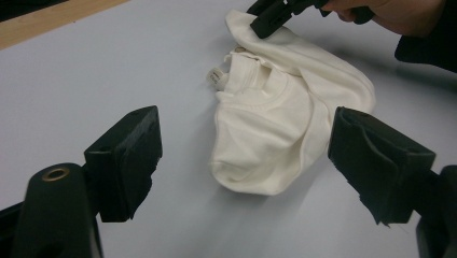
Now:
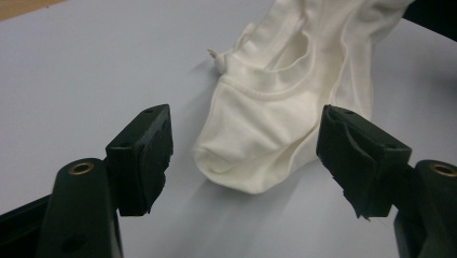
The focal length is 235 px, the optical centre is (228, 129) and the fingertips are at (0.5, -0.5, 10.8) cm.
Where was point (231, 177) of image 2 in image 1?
[249, 183]
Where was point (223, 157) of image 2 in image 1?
[239, 165]
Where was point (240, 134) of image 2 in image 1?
[249, 141]
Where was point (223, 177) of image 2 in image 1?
[242, 184]
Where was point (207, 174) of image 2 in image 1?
[226, 184]
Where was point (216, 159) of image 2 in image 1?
[232, 169]
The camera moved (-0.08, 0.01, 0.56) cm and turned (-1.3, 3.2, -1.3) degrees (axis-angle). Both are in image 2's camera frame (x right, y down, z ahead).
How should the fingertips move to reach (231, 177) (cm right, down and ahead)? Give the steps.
Match in image 1: (249, 183)
Lens distortion: small
Without the rotation = (249, 183) rotated by (1.3, -3.2, 1.3) degrees = (235, 178)
Disparity in x = 235 - 231 = 4 px, too small to triangulate
Estimated depth: about 16.3 cm
Right of the camera = (x - centre x) * depth / focal length = (231 - 228) * 16.3 / 235 = 0.2 cm
Down from the camera = (y - centre y) * depth / focal length = (177 - 129) * 16.3 / 235 = 3.3 cm
From the fingertips = (right, down, depth) - fingertips = (0.2, 3.3, 16.3) - (0.5, -0.5, 10.8) = (-0.3, 3.8, 5.5) cm
Between the fingers? no
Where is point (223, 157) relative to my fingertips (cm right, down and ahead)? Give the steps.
Match in image 1: (239, 165)
Lens distortion: small
Without the rotation = (239, 165) rotated by (1.3, -3.2, 1.3) degrees = (225, 160)
Disparity in y = 160 - 157 = 3 px, too small to triangulate
Estimated depth: about 16.0 cm
Right of the camera = (x - centre x) * depth / focal length = (223 - 228) * 16.0 / 235 = -0.3 cm
Down from the camera = (y - centre y) * depth / focal length = (157 - 129) * 16.0 / 235 = 1.9 cm
From the fingertips = (right, down, depth) - fingertips = (-0.3, 1.9, 16.0) - (0.5, -0.5, 10.8) = (-0.8, 2.4, 5.2) cm
Between the fingers? no
